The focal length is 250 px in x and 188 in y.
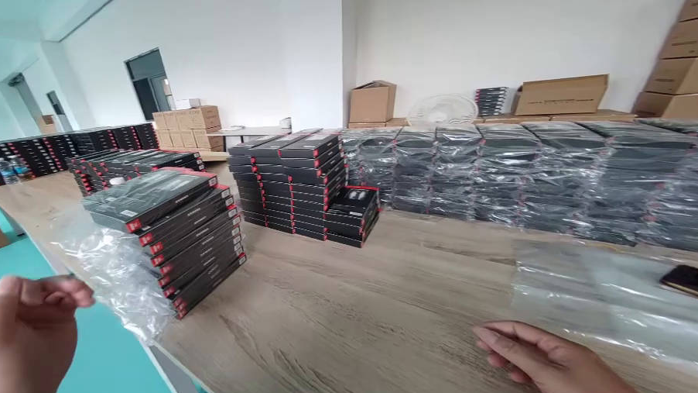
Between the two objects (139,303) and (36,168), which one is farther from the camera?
(36,168)

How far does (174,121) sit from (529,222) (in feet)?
13.170

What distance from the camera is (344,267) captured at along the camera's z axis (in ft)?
1.820

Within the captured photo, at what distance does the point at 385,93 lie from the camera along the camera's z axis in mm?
2248

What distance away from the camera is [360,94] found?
2.264 meters

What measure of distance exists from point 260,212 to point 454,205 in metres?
0.469

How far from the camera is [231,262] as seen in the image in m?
0.470

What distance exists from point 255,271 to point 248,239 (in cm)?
13.3

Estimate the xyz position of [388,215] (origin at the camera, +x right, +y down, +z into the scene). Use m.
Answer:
(0.090, 0.063, 0.755)

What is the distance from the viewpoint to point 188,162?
64.3 cm

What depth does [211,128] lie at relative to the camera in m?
3.155

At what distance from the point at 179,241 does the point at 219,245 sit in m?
0.104

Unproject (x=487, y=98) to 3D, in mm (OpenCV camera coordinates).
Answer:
(991, -1016, 2352)

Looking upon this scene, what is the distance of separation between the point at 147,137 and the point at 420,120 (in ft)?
6.420

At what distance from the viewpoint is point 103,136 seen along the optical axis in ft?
3.853

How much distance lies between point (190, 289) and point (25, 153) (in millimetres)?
1996

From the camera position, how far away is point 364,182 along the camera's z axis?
76.7 cm

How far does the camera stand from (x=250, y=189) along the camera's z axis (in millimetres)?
595

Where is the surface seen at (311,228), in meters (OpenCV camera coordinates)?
(-0.089, 0.102, 0.622)
